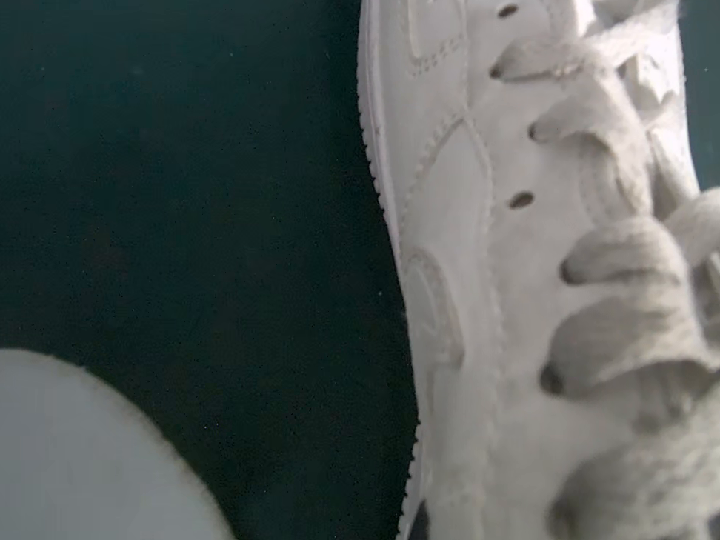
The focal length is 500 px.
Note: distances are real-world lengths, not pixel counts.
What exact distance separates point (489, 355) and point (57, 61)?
11.8cm

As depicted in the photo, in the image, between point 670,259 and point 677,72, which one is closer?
point 670,259

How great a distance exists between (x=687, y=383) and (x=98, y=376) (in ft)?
0.395

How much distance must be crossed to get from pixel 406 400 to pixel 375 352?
0.058 ft

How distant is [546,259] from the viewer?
7.5 cm

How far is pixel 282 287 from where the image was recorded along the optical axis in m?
0.146

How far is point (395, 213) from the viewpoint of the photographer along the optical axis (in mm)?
108

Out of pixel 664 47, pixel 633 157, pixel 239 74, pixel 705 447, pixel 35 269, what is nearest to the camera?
pixel 705 447

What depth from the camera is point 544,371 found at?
0.225 ft

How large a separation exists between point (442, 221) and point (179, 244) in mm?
74

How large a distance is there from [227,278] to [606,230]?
9.9 cm

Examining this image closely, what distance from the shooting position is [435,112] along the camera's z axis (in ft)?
0.333

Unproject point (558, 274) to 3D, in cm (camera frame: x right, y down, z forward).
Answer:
(3.1, 0.1, 7.3)

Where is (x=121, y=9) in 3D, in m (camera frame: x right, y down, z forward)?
(-0.057, -0.061, 0.137)

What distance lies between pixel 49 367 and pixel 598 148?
0.120 metres

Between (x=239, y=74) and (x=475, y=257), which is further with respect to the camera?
(x=239, y=74)

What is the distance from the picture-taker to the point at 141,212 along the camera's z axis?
0.134 metres

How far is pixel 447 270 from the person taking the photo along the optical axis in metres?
0.088

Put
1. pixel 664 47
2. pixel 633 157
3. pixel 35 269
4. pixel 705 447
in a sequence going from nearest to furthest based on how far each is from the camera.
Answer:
pixel 705 447 → pixel 633 157 → pixel 664 47 → pixel 35 269

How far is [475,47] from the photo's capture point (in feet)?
0.323

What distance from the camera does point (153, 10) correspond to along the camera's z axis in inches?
5.53

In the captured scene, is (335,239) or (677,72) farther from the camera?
(335,239)

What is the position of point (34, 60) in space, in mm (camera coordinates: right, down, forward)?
(-71, -44, 129)
